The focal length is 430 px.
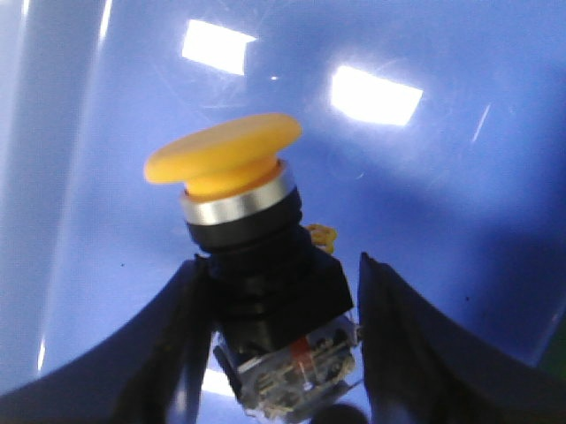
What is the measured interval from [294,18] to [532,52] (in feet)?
0.29

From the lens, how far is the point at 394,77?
0.549 feet

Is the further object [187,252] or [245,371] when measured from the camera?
[187,252]

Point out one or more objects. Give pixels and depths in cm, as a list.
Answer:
- button [252,265]: 10.6 cm

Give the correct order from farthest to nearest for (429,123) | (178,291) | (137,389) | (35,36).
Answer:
(429,123), (35,36), (178,291), (137,389)

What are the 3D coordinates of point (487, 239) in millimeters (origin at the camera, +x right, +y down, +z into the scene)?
(84, 20, 180)

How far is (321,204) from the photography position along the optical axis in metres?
0.18

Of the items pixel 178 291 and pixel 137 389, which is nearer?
pixel 137 389

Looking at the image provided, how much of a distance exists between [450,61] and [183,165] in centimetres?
11.6

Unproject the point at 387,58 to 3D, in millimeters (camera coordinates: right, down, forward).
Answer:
(40, -51, 166)

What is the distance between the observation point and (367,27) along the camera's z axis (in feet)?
0.54

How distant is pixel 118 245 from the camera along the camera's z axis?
0.620 feet

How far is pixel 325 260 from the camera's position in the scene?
115 millimetres

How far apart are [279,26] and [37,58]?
0.285ft

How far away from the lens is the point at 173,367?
0.08 m

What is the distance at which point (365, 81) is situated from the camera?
6.63 inches

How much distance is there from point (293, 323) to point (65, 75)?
0.408ft

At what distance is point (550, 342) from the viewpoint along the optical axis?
0.19 metres
